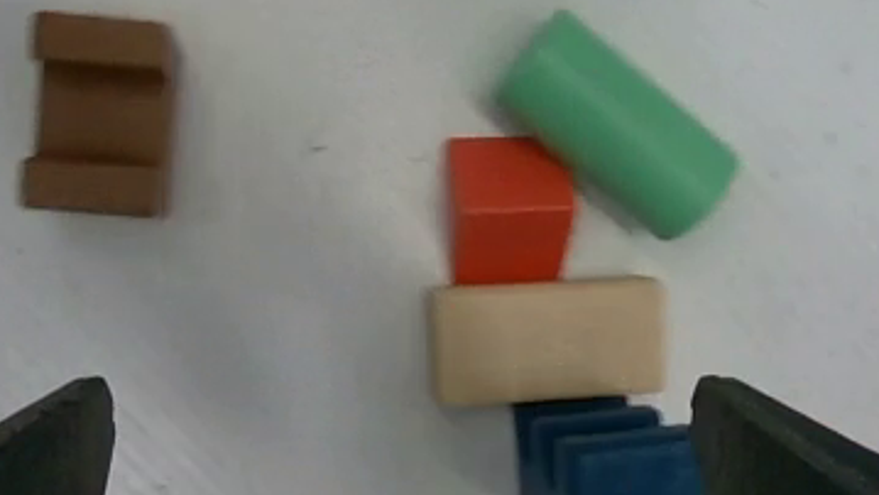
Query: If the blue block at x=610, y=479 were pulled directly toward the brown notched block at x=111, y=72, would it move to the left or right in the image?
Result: Left.
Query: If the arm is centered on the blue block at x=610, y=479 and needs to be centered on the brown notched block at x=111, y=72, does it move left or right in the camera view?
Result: Left.
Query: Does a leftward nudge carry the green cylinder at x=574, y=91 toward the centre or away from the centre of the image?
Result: Toward the centre.
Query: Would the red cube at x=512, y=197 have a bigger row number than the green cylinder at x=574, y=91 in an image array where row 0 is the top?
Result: Yes.
